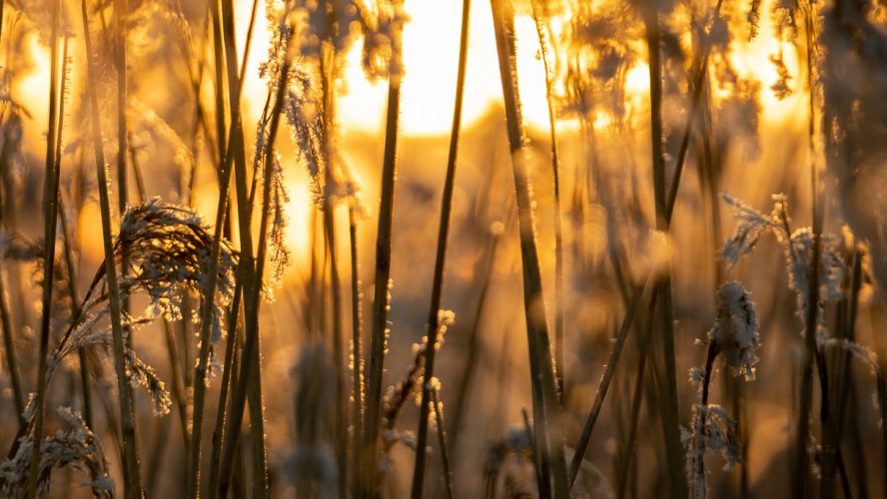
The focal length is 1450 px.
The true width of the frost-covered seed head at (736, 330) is 0.041 m.
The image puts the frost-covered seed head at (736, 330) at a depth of 1.197 m.
